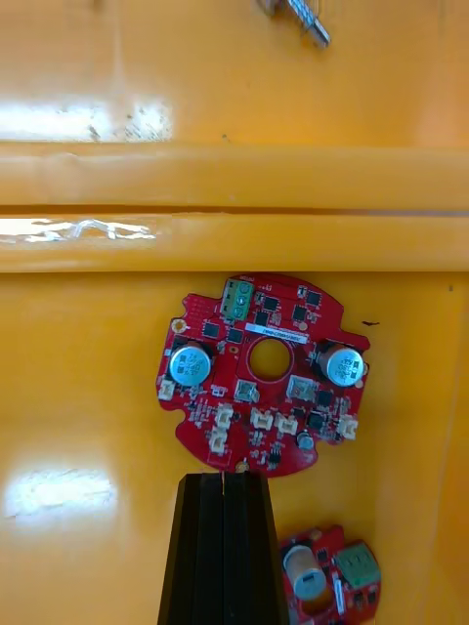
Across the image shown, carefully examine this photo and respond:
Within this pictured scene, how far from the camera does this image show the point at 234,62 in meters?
0.149

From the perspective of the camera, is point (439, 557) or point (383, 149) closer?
point (383, 149)

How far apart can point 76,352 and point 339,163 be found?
133mm

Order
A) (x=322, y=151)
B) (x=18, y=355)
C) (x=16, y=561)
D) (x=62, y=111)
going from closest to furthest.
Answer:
1. (x=322, y=151)
2. (x=62, y=111)
3. (x=18, y=355)
4. (x=16, y=561)

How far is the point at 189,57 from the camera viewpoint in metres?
0.147

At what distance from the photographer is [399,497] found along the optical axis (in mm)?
198

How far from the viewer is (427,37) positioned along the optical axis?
5.92 inches

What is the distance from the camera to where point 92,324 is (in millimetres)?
168

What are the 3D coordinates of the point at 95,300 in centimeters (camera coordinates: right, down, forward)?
(-5.6, -0.1, 16.6)

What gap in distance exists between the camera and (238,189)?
3.82 inches

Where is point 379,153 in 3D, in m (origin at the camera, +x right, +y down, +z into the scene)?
(0.039, -0.038, 0.096)

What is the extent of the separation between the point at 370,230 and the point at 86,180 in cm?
7.4

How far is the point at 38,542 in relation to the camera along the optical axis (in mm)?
192

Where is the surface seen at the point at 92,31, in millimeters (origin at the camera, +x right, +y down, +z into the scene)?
(-50, -103, 144)

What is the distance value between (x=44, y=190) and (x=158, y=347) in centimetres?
9.2

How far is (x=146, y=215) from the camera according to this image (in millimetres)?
98

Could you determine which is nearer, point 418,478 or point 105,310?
point 105,310

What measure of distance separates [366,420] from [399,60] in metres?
0.159

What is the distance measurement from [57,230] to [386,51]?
14.5cm

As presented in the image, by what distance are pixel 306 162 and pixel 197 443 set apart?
12.6 centimetres

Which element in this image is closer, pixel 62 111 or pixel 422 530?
pixel 62 111

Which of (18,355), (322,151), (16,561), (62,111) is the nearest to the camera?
(322,151)

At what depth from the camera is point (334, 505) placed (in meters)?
0.197
